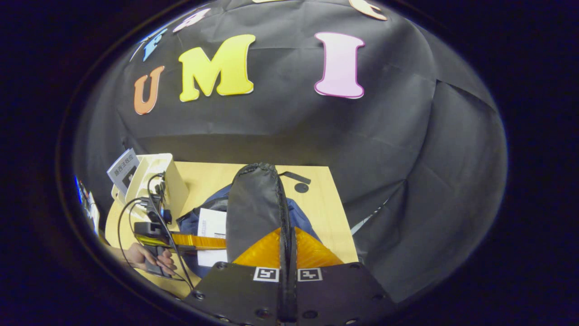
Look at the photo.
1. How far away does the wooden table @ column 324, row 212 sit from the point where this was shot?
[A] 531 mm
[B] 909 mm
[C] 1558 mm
A
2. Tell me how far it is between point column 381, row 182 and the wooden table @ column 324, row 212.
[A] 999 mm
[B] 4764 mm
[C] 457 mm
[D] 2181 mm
C
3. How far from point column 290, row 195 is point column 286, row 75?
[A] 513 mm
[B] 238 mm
A
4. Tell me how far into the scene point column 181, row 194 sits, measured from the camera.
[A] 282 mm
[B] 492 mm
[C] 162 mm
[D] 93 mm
B
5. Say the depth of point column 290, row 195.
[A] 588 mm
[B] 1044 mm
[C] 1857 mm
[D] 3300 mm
A
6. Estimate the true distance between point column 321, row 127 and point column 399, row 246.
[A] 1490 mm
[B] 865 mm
B
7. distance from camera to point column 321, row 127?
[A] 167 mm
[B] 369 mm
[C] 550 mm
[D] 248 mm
C
